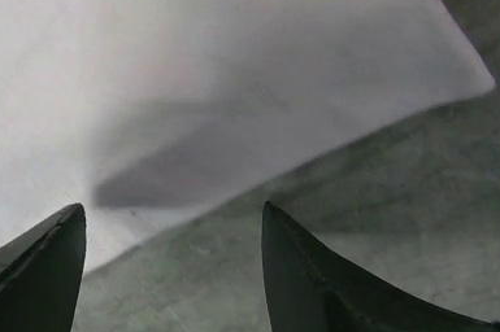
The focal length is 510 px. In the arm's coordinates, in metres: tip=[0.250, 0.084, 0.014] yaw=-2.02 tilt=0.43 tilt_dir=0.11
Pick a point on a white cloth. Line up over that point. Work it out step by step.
White cloth: pixel (4, 25)
Going straight down, the gripper lands at: (177, 205)
Offset right in the image ≈ -0.048 m
Offset up in the image ≈ 0.053 m
Image right, in the arm's axes = (cos(yaw), sin(yaw)) = (cos(-2.02), sin(-2.02)) = (-0.434, -0.901)
Image up, in the arm's axes = (-sin(yaw), cos(yaw)) = (0.901, -0.434)
Move = offset right · image right + offset up · image up = -0.048 · (-0.434, -0.901) + 0.053 · (0.901, -0.434) = (0.069, 0.020) m
Goal = tip + move = (0.250, 0.084) + (0.069, 0.020) = (0.319, 0.104) m
Distance to move = √(0.069² + 0.020²) = 0.072 m
Lined up before the move (within 0.02 m)? 0.072 ≥ 0.02, so no
